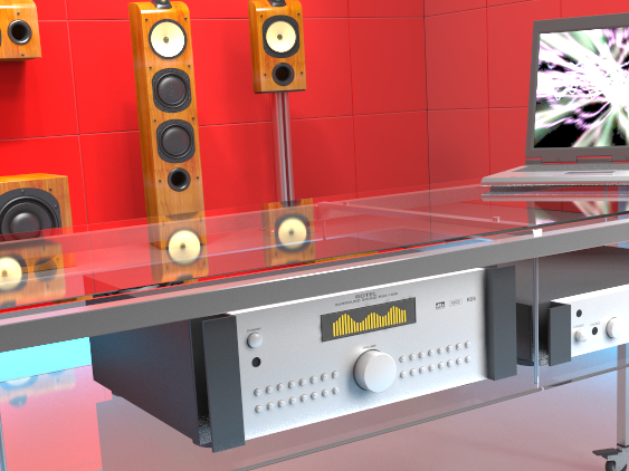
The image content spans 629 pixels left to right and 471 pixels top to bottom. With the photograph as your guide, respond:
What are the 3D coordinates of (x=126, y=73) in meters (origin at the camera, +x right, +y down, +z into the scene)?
(-0.86, -0.74, 4.59)

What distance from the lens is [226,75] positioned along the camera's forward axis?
192 inches

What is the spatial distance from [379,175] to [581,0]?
1.42 meters

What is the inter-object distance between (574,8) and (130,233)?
12.1 ft

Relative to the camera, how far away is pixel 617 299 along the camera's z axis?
136cm

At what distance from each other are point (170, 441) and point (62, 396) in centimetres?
27

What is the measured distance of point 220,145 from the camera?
488 centimetres

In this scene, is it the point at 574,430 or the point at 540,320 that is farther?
the point at 574,430

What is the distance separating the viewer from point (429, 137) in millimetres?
5554

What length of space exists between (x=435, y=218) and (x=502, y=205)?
144 mm

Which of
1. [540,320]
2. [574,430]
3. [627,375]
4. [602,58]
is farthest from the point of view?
[574,430]

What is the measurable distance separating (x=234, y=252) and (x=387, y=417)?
27 centimetres

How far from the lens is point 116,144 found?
459cm

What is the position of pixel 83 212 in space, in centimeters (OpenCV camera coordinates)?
(-106, -10, 453)

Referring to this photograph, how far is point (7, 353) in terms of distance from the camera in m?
3.60

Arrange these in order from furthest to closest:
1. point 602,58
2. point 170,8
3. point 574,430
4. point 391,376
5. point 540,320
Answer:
point 170,8 → point 574,430 → point 602,58 → point 540,320 → point 391,376

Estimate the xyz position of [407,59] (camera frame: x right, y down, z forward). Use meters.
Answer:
(0.50, -0.95, 5.44)

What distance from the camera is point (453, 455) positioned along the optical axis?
7.67 ft

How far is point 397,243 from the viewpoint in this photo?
1114mm

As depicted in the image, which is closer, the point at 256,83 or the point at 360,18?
the point at 256,83

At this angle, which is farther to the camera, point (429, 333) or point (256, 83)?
point (256, 83)

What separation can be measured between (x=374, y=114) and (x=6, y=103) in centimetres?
196

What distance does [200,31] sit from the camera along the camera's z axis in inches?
188
